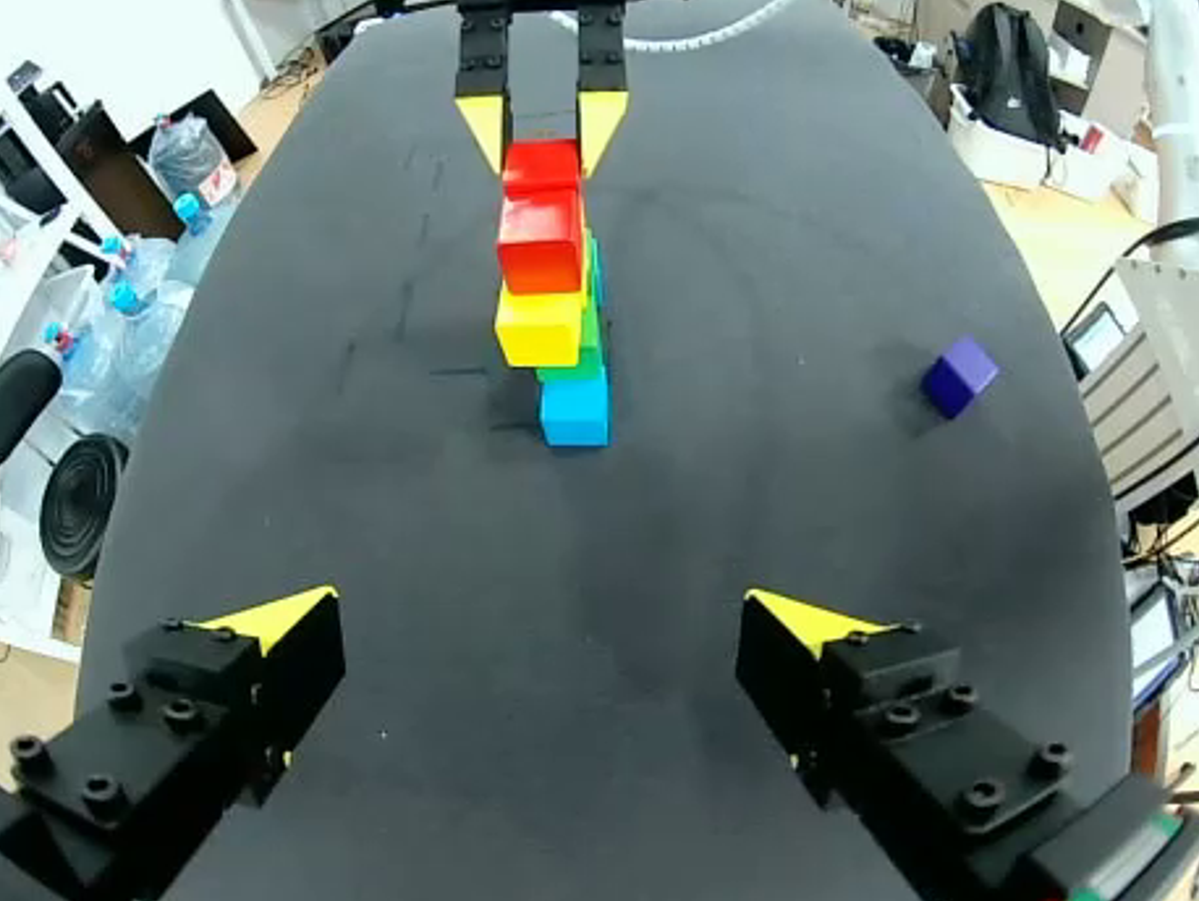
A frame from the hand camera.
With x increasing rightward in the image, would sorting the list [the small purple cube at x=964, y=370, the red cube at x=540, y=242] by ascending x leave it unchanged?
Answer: no
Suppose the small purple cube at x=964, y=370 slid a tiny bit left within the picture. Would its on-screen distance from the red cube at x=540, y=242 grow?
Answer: no
